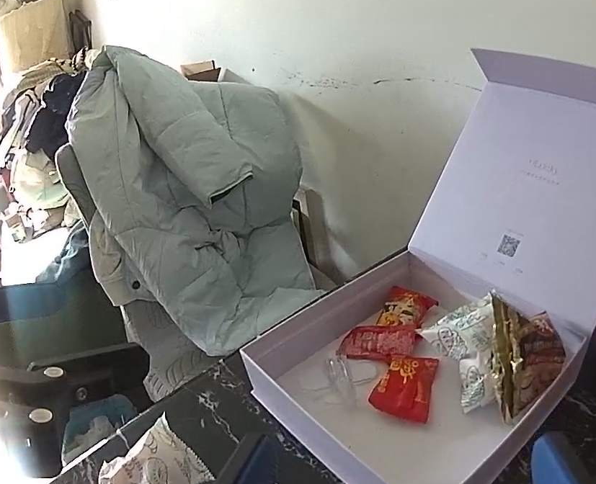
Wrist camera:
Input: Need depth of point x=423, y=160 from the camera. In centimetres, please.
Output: 73.8 cm
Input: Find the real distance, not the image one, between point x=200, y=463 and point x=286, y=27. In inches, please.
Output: 34.5 in
